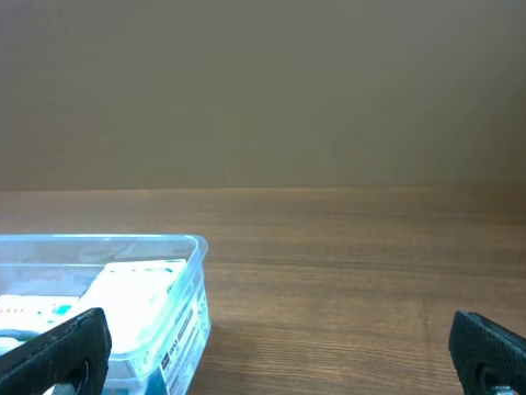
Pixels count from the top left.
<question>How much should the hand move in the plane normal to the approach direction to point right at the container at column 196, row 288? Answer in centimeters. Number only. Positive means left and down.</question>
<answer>7.8, 12.2</answer>
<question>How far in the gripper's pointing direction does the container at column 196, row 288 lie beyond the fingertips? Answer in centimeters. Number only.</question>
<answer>16.6</answer>
